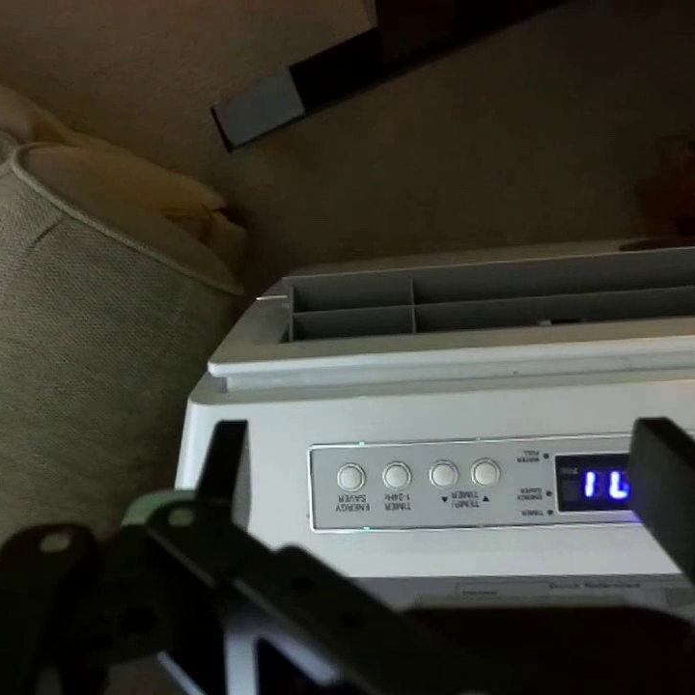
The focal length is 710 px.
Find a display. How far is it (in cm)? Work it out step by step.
Location: (591, 474)
Opposite edges: (591, 453), (594, 510)
Apparent size = sqrt((594 - 591)^2 + (510 - 453)^2) = 57 px
Real size: about 3.0 cm
Distance from the camera = focal length * real size / apparent size = 710 * 3.0 / 57 = 37.4 cm
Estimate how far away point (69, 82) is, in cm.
116.9
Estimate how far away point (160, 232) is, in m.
0.57
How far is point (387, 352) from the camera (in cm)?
40.1
